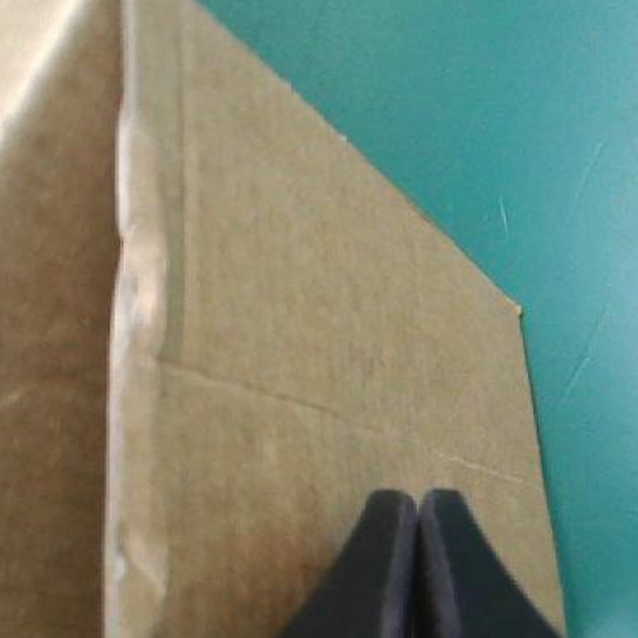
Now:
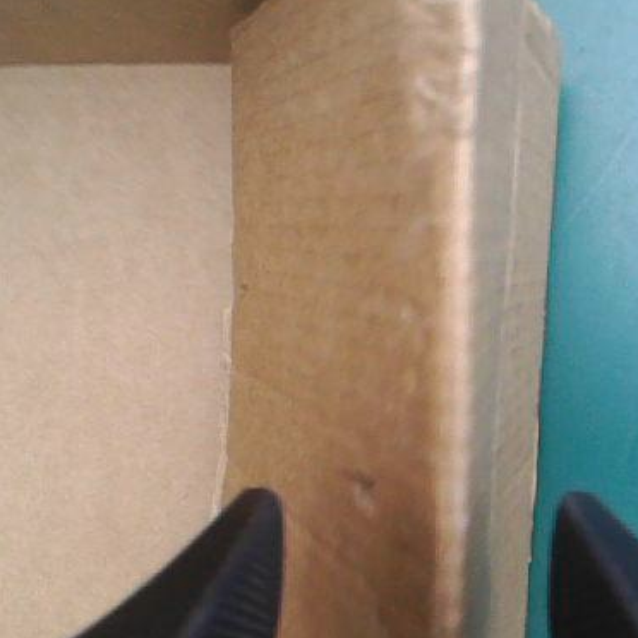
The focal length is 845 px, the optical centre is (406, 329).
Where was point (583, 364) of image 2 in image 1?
[536, 150]
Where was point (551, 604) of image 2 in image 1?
on the gripper
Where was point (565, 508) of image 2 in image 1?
on the gripper
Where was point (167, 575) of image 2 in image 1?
on the gripper
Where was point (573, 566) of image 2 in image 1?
on the gripper
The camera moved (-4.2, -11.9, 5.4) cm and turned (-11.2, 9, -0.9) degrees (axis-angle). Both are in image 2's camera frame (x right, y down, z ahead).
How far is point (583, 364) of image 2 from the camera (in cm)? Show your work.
In image 1: (536, 150)
Lens distortion: small
Without the rotation = (536, 150) rotated by (11.2, -9, 0.9) degrees = (410, -28)
Shift in y = -28 - 364 = -392 px
Pixels from centre = -28 - 329 = -357 px
Depth = (focal length * move down - pixels from centre * move ahead) / shift = (845 * (-11.9) - (-357) * 5.4) / (-392) = (-10055.5 - (-1927.8)) / (-392) = -8127.7 / (-392) = 20.7 cm
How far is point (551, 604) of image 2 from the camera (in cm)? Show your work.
In image 1: it moves with the camera, so can't triangulate
Depth: about 11.2 cm
